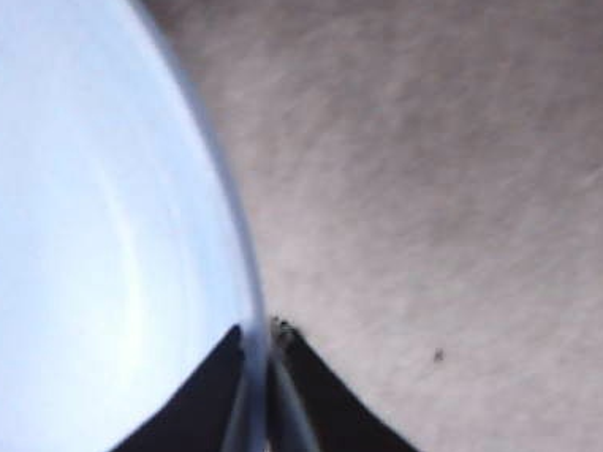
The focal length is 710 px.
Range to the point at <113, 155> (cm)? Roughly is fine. Close to 16 cm.
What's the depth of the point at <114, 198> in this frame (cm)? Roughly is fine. Close to 16 cm.
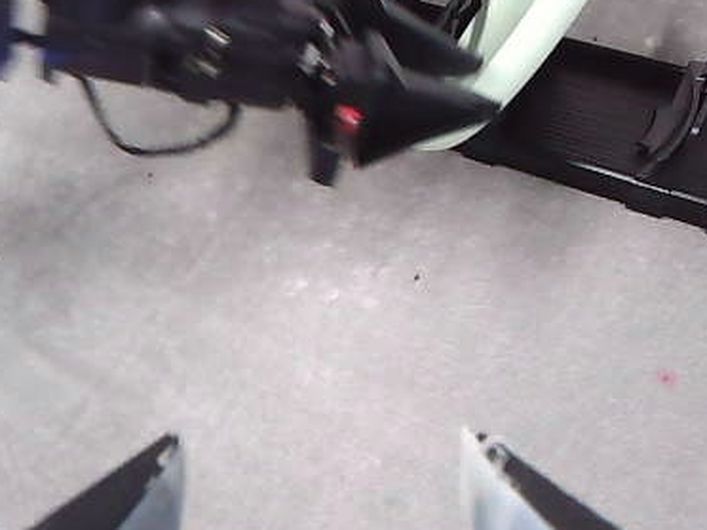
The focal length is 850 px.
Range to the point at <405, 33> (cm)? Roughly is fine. Close to 42 cm.
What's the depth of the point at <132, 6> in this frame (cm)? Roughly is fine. Close to 36 cm.
